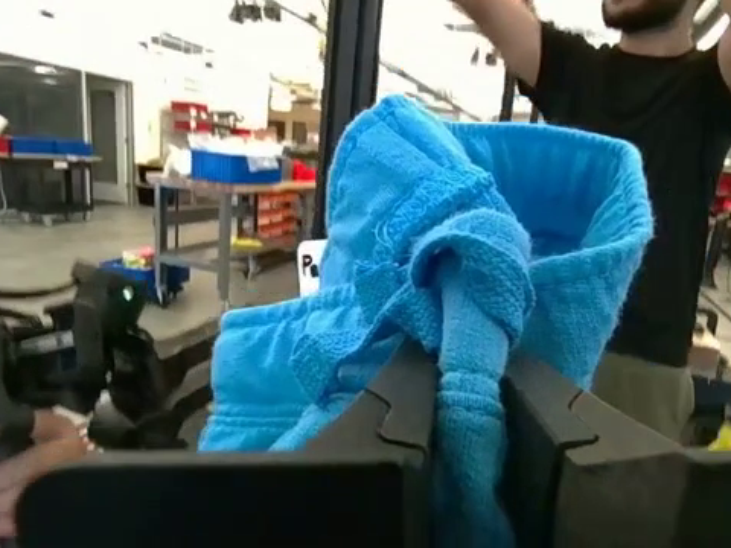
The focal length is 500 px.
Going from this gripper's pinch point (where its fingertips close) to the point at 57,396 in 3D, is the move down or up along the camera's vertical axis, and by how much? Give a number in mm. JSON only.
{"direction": "down", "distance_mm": 96}

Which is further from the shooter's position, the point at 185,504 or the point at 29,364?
the point at 29,364

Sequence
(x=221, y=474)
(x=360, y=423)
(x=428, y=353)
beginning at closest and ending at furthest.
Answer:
(x=221, y=474)
(x=360, y=423)
(x=428, y=353)

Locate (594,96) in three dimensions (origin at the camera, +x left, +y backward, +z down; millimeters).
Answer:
(-357, -741, -276)

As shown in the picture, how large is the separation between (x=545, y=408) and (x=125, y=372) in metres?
0.582

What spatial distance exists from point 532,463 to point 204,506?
47 mm

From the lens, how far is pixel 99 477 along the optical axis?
35 millimetres

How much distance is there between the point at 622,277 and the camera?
10.3 cm

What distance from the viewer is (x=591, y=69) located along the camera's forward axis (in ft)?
2.438

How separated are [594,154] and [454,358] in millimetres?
79

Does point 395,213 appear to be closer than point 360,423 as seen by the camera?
No

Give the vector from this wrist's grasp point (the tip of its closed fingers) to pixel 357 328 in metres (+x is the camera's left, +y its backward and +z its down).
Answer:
(0.020, -0.002, -0.007)

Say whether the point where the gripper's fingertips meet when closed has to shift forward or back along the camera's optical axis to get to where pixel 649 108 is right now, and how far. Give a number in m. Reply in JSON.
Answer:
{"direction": "forward", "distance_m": 0.589}

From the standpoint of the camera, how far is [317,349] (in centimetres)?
11.1

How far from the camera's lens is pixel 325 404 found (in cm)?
10.9

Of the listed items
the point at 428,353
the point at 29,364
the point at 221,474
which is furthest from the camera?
the point at 29,364

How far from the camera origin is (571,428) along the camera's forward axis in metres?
0.062

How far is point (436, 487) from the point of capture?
0.075 metres

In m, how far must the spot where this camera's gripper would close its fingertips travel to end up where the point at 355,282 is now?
0.027

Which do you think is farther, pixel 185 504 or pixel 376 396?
pixel 376 396

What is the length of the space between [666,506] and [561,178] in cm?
10.9

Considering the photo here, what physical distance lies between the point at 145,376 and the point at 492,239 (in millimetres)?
568

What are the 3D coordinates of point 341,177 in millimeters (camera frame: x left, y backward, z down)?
(6, -124, -24)

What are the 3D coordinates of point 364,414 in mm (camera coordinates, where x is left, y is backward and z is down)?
(0, -68, 19)

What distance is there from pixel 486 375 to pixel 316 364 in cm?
4.4

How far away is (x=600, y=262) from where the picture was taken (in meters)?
0.100

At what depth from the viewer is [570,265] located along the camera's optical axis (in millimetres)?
100
